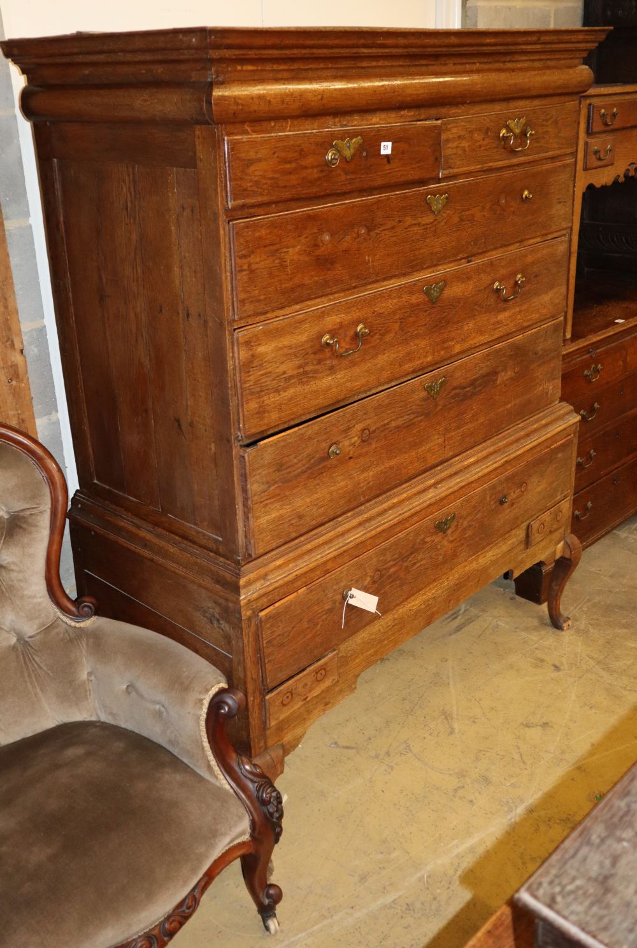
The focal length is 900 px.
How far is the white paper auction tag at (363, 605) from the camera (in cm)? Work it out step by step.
Edges: (341, 628), (378, 598)
Real size ≈ 11.1 cm
Apparent size = √((378 − 341)² + (628 − 598)²) = 48 px
Distance from the camera = focal length × real size ÷ apparent size = 900 × 11.1 ÷ 48 = 208.1 cm
